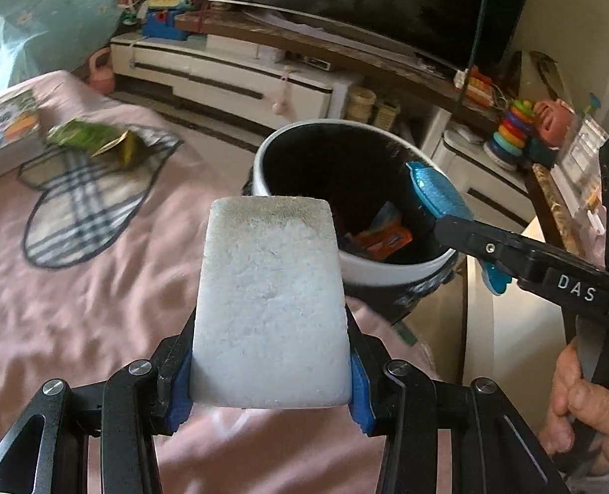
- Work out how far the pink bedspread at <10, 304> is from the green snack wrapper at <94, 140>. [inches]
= 6.8
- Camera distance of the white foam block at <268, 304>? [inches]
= 3.7
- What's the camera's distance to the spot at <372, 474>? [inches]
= 5.6
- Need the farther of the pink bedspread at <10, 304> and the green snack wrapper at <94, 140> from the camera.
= green snack wrapper
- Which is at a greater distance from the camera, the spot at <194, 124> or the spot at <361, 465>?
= spot at <194, 124>
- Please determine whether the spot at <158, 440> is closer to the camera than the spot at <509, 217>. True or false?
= True
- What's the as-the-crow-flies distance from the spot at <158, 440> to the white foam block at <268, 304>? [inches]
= 4.5
